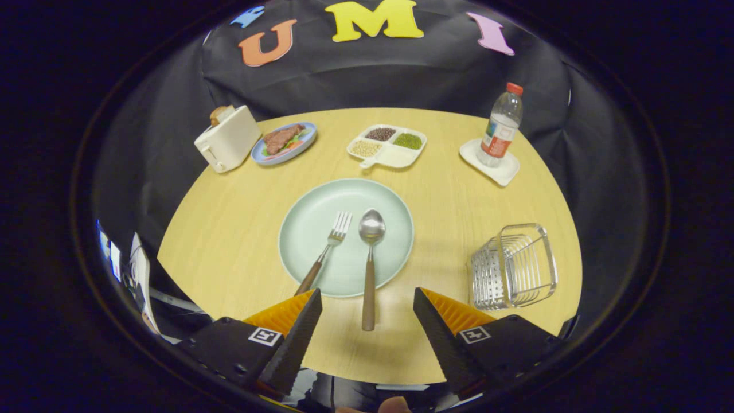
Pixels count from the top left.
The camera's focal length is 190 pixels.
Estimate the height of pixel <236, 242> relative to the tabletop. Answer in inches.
0.0 inches.
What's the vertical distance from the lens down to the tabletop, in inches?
10.0 inches.
